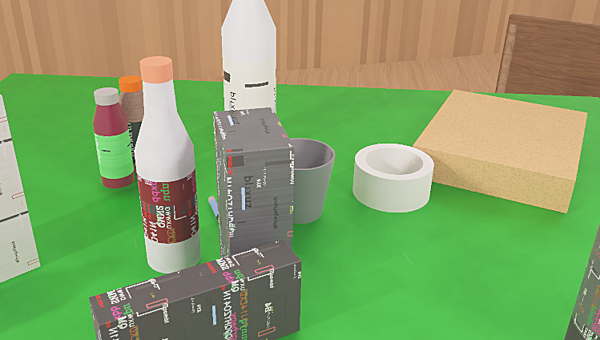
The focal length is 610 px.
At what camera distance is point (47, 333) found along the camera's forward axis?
1.903ft

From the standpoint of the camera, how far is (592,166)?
90.6 centimetres

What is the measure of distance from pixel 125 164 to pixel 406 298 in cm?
41.2

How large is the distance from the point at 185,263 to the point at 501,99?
0.605 metres

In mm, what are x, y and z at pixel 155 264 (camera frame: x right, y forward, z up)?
(-157, 663, -103)

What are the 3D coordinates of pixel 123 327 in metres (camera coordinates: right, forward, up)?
(-0.141, 0.485, -0.126)

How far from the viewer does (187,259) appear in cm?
66.4

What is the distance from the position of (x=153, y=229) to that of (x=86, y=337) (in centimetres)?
12.5

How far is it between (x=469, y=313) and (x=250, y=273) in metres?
0.239

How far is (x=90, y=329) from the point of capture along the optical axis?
587mm

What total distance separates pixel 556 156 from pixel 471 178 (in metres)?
0.116

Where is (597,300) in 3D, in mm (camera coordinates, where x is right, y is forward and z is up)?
(250, 515, -109)

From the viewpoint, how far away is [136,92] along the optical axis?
818 mm

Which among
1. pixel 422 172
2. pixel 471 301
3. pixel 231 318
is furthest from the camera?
pixel 422 172

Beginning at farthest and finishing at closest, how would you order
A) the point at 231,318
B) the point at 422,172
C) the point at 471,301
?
the point at 422,172, the point at 471,301, the point at 231,318

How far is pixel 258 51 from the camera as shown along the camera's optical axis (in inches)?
32.59

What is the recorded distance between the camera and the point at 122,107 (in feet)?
2.686

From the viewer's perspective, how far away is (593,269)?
0.517m

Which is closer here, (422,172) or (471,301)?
(471,301)

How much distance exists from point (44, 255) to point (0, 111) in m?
0.188

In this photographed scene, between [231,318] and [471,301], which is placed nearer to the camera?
[231,318]

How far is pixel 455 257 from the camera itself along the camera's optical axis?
2.305 ft
